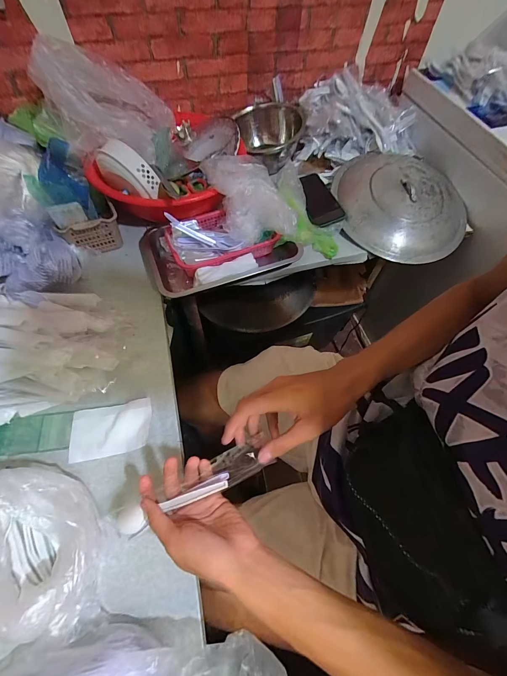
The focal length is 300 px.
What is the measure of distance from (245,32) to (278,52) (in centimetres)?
10.1

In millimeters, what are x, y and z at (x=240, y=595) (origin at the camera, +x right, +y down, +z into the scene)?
(-12, 243, 282)

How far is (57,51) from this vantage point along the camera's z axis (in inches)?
20.91

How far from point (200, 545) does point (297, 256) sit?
1.647ft

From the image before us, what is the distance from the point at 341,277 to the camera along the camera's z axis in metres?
1.040

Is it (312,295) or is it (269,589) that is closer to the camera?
(269,589)

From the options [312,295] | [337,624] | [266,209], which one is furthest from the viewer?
[312,295]

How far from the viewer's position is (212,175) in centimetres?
57.2

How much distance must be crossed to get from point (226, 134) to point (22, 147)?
43.0 centimetres

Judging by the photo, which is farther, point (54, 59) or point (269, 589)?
point (54, 59)

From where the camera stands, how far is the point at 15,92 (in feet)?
2.142

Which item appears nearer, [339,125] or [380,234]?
[380,234]

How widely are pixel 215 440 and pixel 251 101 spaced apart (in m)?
0.928

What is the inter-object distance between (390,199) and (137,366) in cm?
65.4

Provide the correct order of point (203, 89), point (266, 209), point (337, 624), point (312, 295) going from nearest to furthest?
point (337, 624)
point (266, 209)
point (203, 89)
point (312, 295)

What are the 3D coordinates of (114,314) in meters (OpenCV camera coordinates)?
(-0.252, -0.043, 0.542)

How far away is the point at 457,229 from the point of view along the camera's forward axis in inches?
27.72

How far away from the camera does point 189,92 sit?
750 mm

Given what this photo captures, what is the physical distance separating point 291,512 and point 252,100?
0.987m

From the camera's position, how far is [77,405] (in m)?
0.475

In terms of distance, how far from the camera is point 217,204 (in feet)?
2.107

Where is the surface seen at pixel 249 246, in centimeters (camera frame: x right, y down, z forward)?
(-0.8, -18.4, 60.2)

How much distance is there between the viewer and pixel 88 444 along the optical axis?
452 millimetres
